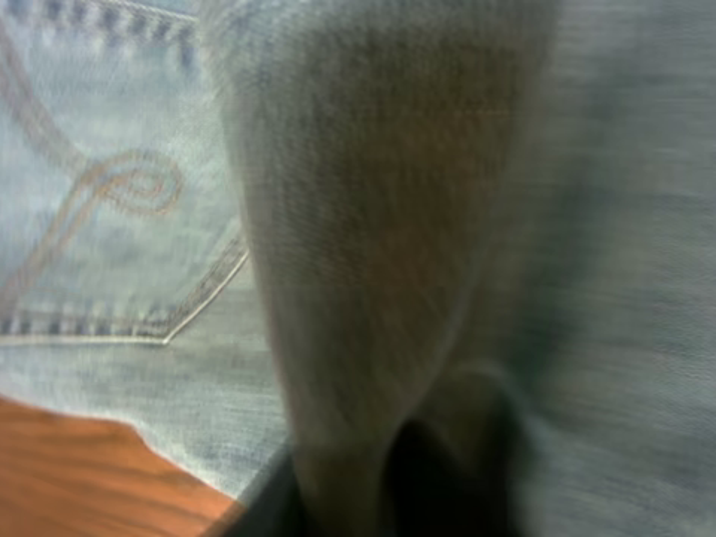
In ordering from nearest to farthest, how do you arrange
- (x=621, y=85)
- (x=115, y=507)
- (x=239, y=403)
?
(x=621, y=85), (x=239, y=403), (x=115, y=507)

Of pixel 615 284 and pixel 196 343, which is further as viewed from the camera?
pixel 196 343

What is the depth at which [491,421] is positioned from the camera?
0.157m

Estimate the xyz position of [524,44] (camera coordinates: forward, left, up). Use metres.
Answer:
(0.137, -0.048, 0.064)

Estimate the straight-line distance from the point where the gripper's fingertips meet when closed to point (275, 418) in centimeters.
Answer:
7.4

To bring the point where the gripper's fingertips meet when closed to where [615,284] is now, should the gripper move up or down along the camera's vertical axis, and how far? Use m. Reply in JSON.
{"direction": "up", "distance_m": 0.030}

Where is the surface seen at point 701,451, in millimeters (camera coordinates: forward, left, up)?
(151, -109, -58)

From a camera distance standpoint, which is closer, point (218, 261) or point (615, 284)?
point (615, 284)

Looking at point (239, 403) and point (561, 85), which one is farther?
point (239, 403)

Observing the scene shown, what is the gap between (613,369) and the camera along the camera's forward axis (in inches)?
6.01

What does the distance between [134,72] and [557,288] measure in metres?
0.159

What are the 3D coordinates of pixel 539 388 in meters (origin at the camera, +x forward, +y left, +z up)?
(0.157, -0.059, -0.039)

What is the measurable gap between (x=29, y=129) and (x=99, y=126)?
0.091ft

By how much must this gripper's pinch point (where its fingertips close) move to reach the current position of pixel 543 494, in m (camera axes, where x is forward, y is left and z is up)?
(0.059, -0.059, -0.038)

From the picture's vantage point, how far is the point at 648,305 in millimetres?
148

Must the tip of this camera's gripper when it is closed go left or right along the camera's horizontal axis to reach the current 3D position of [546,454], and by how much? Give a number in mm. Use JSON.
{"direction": "right", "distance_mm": 60}

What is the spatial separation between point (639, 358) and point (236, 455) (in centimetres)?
13.5

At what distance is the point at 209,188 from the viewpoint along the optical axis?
0.563 feet

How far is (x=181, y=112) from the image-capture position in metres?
0.168

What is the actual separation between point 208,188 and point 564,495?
0.158m

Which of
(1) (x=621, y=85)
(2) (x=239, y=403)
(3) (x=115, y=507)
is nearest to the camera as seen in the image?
(1) (x=621, y=85)

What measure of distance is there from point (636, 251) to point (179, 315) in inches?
6.07

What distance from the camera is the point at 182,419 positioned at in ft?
0.548

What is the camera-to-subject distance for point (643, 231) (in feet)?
0.475

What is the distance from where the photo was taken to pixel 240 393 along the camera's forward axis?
0.539 ft

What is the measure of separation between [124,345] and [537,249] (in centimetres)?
14.9

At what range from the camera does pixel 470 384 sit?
155 mm
